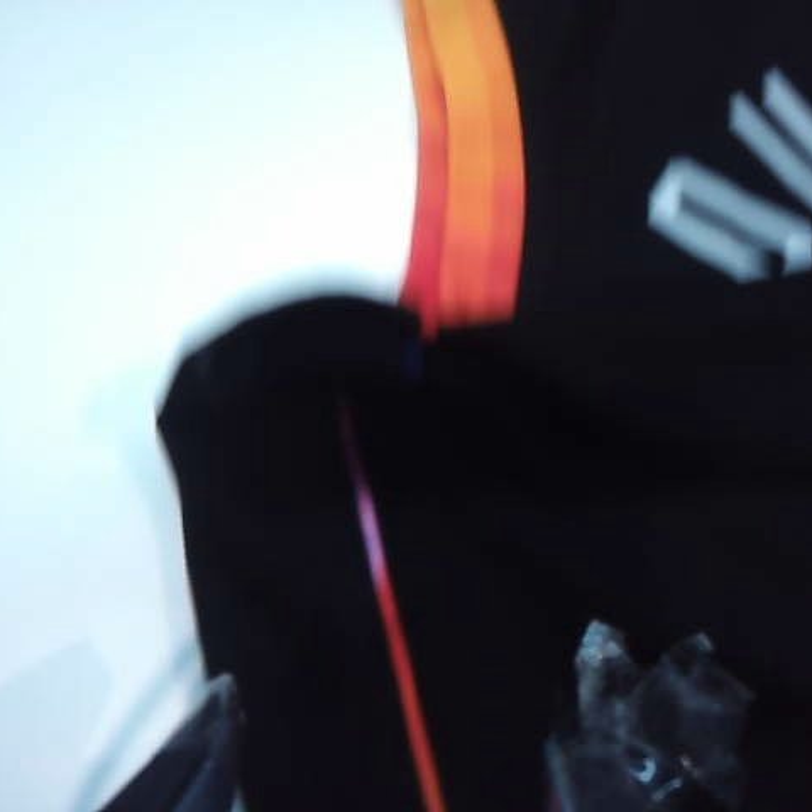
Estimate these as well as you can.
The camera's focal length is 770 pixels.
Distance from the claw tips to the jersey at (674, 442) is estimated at 0.10 meters.
